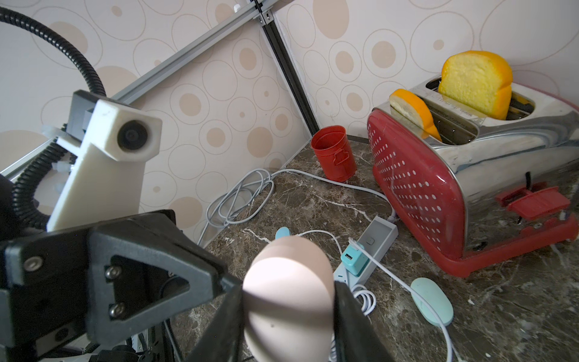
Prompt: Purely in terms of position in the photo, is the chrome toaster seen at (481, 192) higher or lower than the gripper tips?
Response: Higher

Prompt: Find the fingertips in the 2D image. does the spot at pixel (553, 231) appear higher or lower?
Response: Higher

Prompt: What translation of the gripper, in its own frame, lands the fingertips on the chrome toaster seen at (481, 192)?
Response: Right 21.5 cm, down 2.5 cm, forward 13.6 cm

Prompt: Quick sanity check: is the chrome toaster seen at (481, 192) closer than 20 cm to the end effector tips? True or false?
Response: False

